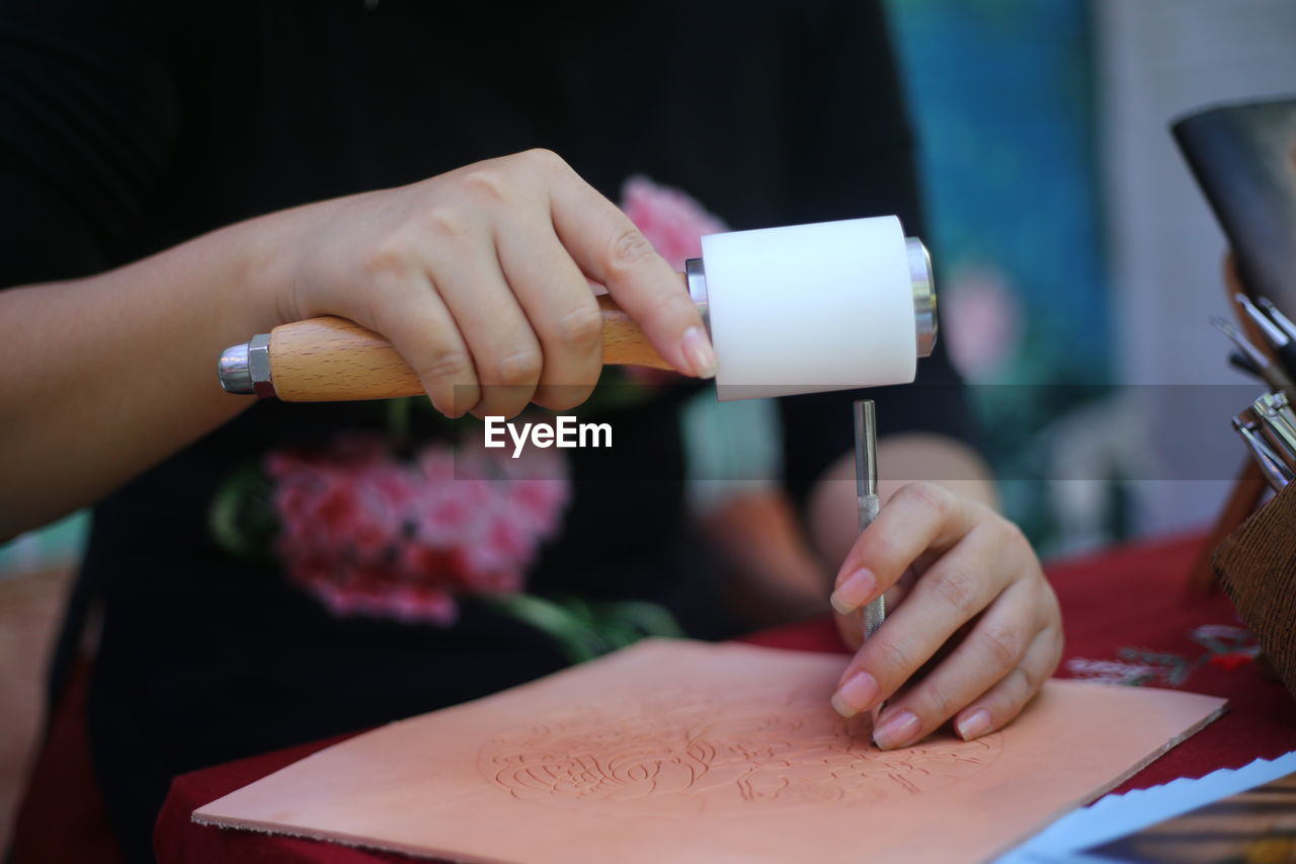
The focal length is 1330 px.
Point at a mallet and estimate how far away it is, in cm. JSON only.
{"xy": [737, 295], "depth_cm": 43.3}
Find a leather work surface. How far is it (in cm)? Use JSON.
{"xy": [707, 766], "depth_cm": 45.3}
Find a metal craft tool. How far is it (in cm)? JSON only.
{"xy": [867, 506], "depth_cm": 48.0}
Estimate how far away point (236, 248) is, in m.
0.486
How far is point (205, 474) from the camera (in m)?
0.646
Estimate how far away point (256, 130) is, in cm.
65.6
